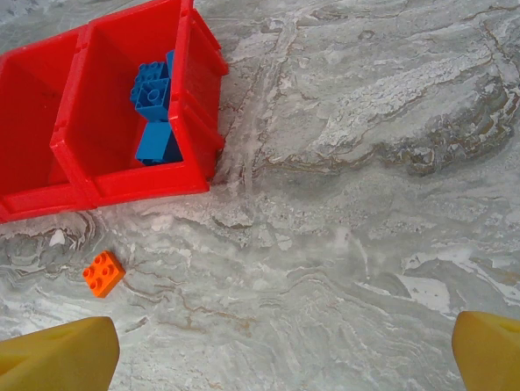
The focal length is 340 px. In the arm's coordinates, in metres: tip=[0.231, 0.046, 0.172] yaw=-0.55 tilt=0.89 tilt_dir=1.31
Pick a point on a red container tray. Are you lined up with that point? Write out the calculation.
Red container tray: pixel (26, 162)
Spot straight below the gripper: (363, 338)
Offset right in the image ~ -0.342 m
Offset up in the image ~ 0.187 m
Image right, in the arm's axes = (cos(yaw), sin(yaw)) = (cos(-0.55), sin(-0.55)) = (0.853, -0.523)
Image up, in the arm's axes = (-sin(yaw), cos(yaw)) = (0.523, 0.853)
Move = offset right * image right + offset up * image up = -0.342 * (0.853, -0.523) + 0.187 * (0.523, 0.853) = (-0.194, 0.338) m
Goal = tip + move = (0.231, 0.046) + (-0.194, 0.338) = (0.037, 0.384) m
Length of the move = sqrt((-0.194)**2 + 0.338**2) = 0.390 m
Lined up (within 0.02 m)? 0.390 >= 0.02, so no
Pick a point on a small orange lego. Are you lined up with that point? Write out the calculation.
Small orange lego: pixel (106, 271)
Spot straight below the gripper: (363, 338)
Offset right in the image ~ -0.224 m
Offset up in the image ~ 0.062 m
Image right, in the arm's axes = (cos(yaw), sin(yaw)) = (cos(-0.55), sin(-0.55)) = (0.853, -0.523)
Image up, in the arm's axes = (-sin(yaw), cos(yaw)) = (0.523, 0.853)
Move = offset right * image right + offset up * image up = -0.224 * (0.853, -0.523) + 0.062 * (0.523, 0.853) = (-0.159, 0.170) m
Goal = tip + move = (0.231, 0.046) + (-0.159, 0.170) = (0.072, 0.216) m
Length of the move = sqrt((-0.159)**2 + 0.170**2) = 0.233 m
Lined up (within 0.02 m)? 0.233 >= 0.02, so no
